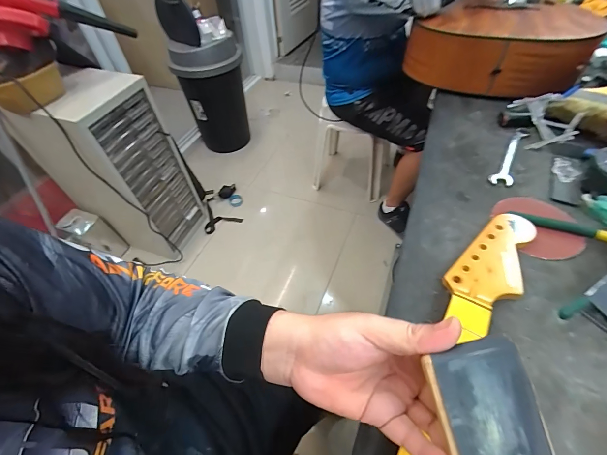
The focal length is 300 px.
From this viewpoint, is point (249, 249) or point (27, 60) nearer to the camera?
point (27, 60)

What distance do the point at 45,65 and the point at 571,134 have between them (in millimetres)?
1304

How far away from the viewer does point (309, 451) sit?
0.940 meters

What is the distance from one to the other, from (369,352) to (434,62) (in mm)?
755

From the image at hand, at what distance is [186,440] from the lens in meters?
0.352

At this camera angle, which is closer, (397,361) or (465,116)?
(397,361)

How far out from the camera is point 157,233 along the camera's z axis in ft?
4.104

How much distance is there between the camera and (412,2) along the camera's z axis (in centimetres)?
65.8

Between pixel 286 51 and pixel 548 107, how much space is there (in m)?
2.428

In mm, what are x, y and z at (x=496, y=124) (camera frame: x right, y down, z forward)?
(398, -212, 629)

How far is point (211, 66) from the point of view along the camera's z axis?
152.9cm

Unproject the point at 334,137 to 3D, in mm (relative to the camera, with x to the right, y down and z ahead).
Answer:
(169, -498, 1679)

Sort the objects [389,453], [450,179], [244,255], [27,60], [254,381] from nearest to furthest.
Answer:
[389,453], [254,381], [450,179], [27,60], [244,255]

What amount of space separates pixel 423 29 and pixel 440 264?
23.01 inches

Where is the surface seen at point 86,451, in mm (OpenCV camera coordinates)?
(-156, 161, 214)

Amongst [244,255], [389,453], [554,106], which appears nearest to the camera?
[389,453]

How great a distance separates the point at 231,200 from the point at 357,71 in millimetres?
895

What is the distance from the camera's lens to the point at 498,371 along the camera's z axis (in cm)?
19.0

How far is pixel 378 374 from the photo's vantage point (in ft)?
0.872

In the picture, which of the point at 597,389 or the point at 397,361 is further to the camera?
the point at 597,389

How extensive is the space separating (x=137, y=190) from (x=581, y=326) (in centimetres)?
127.6

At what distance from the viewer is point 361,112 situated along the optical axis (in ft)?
3.689

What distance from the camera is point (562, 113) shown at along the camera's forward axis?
1.904 feet
